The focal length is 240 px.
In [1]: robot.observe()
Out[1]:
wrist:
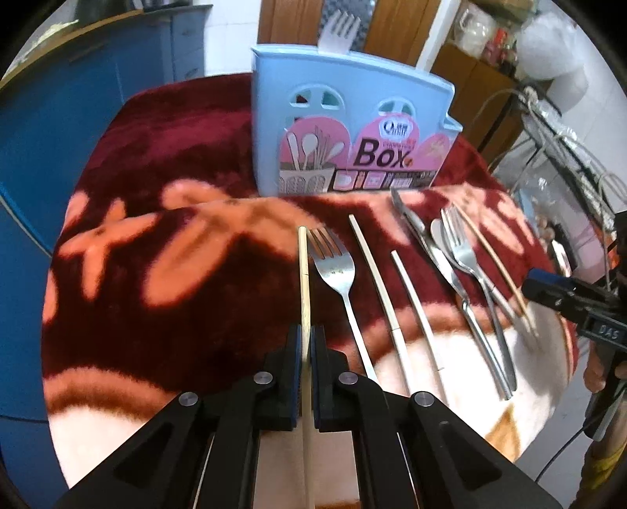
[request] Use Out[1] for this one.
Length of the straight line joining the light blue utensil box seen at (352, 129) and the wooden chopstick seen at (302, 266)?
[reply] 0.101 metres
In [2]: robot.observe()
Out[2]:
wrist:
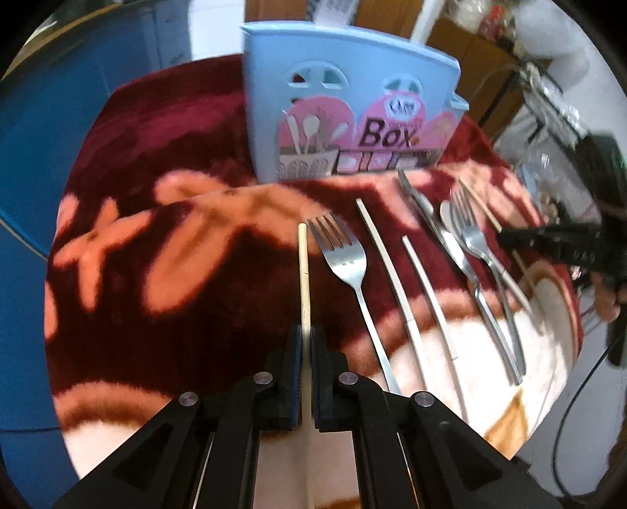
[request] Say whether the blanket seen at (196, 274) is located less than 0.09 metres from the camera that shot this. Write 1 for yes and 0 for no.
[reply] 0
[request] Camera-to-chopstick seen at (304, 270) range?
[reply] That's 0.138 metres.
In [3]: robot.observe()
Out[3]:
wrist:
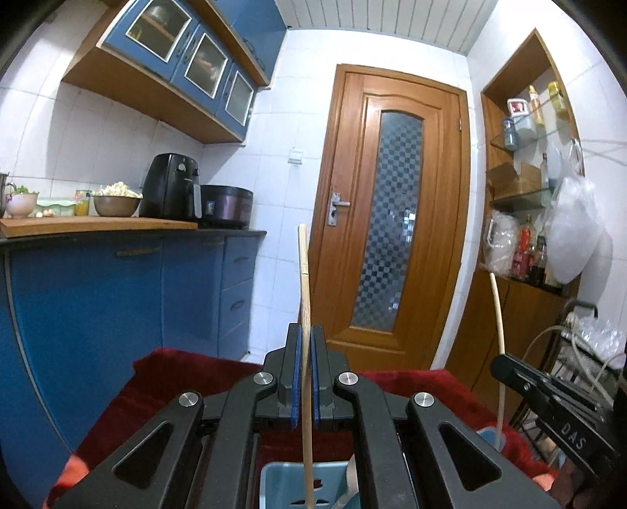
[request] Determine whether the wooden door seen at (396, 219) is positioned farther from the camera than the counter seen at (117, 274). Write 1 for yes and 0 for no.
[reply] 1
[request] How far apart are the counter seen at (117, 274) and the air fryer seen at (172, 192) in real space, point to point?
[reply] Close to 0.479 metres.
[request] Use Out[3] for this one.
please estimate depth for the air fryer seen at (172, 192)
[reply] Roughly 0.799 metres.
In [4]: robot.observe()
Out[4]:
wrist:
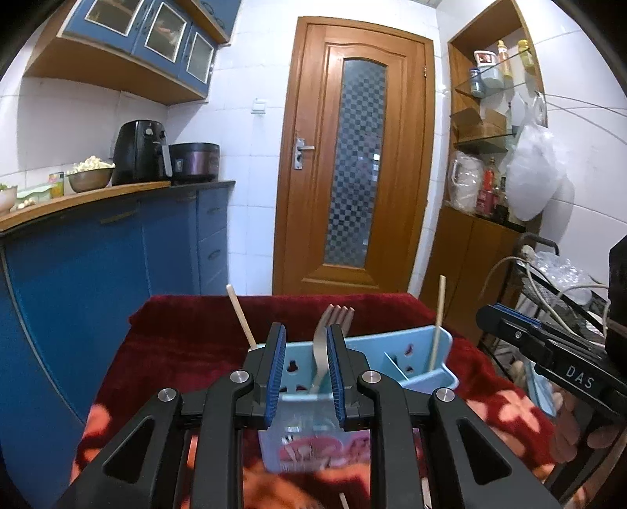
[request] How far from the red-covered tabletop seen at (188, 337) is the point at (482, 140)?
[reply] approx 1.255 metres
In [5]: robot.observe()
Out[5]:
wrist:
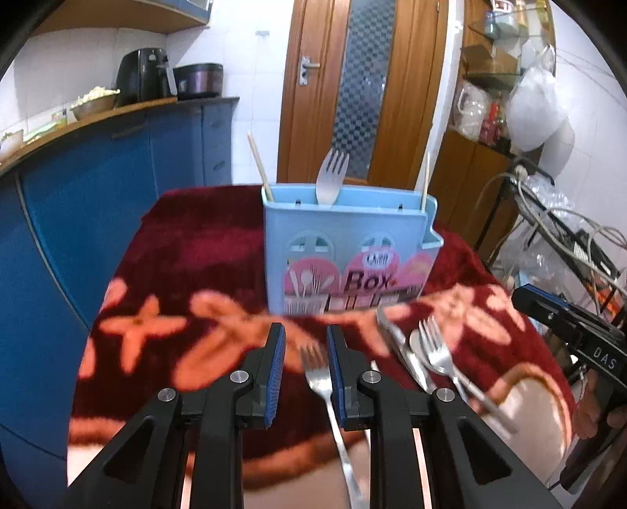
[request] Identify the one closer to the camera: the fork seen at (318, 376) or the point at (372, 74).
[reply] That's the fork seen at (318, 376).
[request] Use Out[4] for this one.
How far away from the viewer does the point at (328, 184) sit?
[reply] Around 1.281 metres.
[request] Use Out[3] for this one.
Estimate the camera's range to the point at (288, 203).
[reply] Its depth is about 1.309 metres.
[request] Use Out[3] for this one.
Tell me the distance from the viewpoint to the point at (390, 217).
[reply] 1.233 metres from the camera.
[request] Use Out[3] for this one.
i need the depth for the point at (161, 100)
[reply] Approximately 0.683 metres.
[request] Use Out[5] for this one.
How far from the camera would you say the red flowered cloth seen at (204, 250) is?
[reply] It's roughly 0.294 metres from the lens.
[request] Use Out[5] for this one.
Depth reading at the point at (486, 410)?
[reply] The camera is 0.153 metres from the point at (486, 410).
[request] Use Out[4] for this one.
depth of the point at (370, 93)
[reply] I'd say 1.077 metres.
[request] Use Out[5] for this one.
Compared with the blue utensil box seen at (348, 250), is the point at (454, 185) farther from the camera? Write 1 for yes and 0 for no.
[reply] 1
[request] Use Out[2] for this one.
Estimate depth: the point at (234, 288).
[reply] About 0.131 metres from the camera.
